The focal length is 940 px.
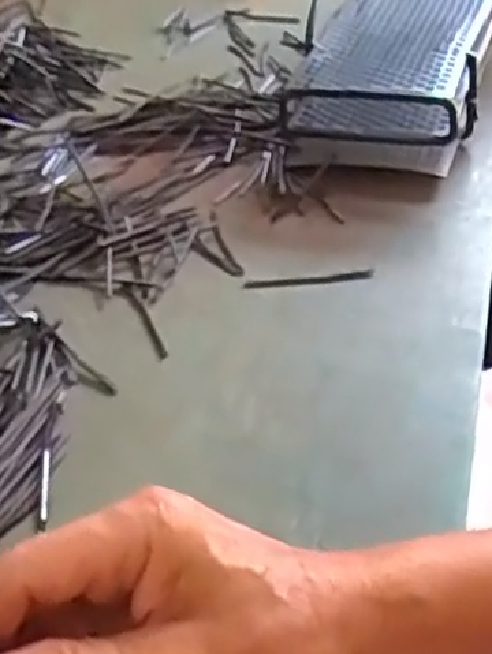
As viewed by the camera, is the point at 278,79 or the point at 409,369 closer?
the point at 409,369

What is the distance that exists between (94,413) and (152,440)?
4.8cm

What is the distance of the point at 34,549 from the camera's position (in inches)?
10.69

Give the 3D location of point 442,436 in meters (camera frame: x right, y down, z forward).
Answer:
(0.118, 0.065, 0.564)

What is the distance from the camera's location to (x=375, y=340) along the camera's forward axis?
2.108 feet

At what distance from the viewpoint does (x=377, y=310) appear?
663mm

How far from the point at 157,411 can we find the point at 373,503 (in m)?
0.15

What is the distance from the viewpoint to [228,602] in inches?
11.02

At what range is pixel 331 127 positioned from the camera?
807mm

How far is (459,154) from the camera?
2.749 ft

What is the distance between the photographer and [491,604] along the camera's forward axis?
0.30m

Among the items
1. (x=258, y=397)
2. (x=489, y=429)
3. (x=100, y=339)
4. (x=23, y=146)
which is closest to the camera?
(x=258, y=397)

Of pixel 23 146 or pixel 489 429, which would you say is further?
pixel 489 429

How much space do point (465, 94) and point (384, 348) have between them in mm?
315

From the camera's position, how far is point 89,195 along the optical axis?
77.1cm

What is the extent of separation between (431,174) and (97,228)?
0.929ft

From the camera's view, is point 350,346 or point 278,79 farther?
point 278,79

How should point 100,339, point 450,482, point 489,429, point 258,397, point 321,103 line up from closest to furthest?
1. point 450,482
2. point 258,397
3. point 100,339
4. point 321,103
5. point 489,429

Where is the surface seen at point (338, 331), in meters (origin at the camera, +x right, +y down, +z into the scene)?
(0.064, 0.003, 0.647)

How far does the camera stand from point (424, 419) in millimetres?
580

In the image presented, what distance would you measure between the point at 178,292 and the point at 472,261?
21.9cm

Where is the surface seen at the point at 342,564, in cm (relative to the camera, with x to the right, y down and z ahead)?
(3.1, 7.7, 31.0)

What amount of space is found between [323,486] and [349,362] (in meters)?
0.12
